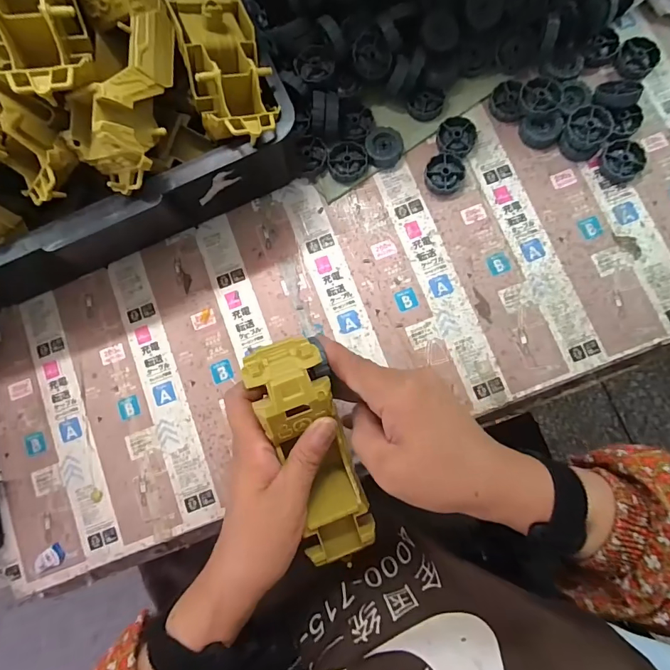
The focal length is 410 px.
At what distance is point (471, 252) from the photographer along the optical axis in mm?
405

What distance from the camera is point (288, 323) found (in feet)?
1.322

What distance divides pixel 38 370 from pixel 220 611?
11.94 inches

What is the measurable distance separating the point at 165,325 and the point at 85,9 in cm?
25.0

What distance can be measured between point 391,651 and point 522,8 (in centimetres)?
54.9

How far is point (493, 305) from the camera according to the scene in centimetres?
39.5

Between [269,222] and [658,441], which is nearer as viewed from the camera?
[269,222]

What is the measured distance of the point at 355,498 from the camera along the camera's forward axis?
29.4 cm

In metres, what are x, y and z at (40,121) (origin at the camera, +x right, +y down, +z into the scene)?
(-0.211, -0.152, 0.295)

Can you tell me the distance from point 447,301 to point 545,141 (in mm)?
187

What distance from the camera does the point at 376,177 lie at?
42.1cm

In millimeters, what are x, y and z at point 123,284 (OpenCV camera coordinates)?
(-213, -51, 416)

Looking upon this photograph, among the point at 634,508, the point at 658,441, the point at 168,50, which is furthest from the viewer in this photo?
the point at 658,441

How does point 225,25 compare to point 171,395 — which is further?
point 171,395

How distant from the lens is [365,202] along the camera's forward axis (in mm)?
418

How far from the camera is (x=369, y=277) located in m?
0.406

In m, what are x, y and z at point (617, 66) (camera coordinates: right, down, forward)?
(0.283, -0.269, 0.413)

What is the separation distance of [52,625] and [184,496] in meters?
1.206

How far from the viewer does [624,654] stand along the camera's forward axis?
0.202m

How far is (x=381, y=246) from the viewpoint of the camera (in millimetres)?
410

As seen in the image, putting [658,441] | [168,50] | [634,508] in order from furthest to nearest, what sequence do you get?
[658,441], [168,50], [634,508]

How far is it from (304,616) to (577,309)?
0.358 m

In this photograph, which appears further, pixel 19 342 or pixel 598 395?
pixel 598 395
